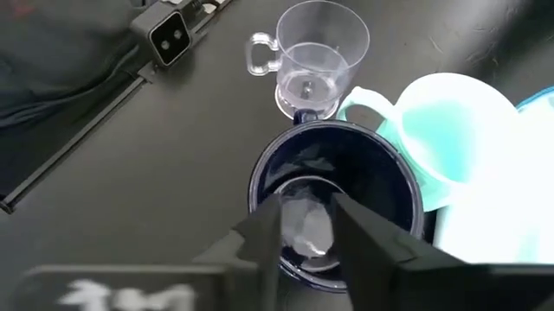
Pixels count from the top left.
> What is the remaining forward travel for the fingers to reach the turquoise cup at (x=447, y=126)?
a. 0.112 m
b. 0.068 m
a
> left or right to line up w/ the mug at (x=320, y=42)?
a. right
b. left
a
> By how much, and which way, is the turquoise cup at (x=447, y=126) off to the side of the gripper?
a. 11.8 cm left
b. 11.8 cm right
b
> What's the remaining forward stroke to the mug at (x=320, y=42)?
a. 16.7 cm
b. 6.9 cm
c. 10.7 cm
a
